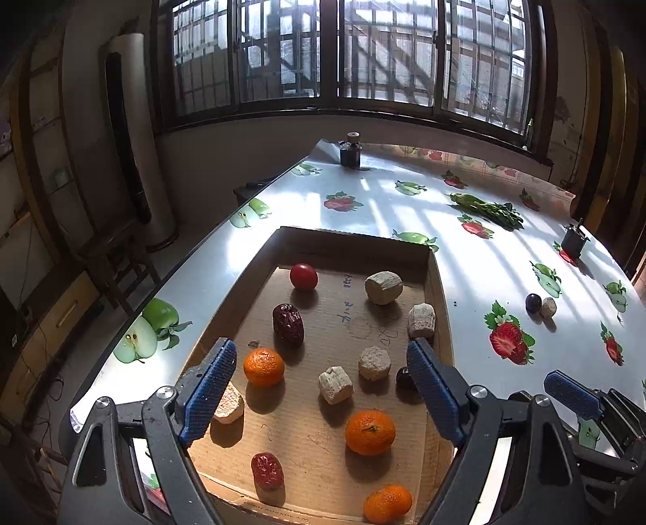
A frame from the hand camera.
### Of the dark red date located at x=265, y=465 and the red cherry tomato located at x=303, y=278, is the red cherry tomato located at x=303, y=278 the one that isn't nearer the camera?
yes

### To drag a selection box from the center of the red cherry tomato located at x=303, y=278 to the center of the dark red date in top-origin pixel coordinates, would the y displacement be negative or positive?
positive

